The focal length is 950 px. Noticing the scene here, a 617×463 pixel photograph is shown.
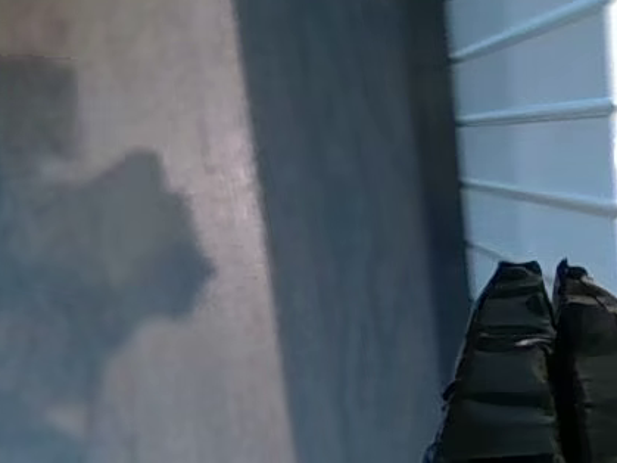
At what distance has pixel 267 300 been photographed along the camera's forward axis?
1.987 feet

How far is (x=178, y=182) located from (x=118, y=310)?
0.086m

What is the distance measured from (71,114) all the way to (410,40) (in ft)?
0.673

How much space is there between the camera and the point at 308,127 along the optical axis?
59.8 cm

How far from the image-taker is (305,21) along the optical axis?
0.592 m

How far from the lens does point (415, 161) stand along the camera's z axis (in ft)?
1.983

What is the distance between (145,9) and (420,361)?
269mm

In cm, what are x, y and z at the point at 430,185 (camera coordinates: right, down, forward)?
(7.9, -2.9, 60.6)

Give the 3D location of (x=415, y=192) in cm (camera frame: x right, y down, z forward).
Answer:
(7.0, -2.4, 60.6)

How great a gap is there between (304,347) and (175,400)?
86mm

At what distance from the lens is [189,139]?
1.949 feet

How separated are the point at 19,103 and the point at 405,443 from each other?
312 millimetres

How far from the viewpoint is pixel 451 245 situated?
2.006ft

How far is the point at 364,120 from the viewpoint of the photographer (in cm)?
60.0

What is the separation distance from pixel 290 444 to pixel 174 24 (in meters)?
0.266

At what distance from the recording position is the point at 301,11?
591mm

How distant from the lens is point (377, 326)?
61.2cm

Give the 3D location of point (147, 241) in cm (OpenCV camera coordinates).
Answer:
(-9.4, 0.7, 59.7)
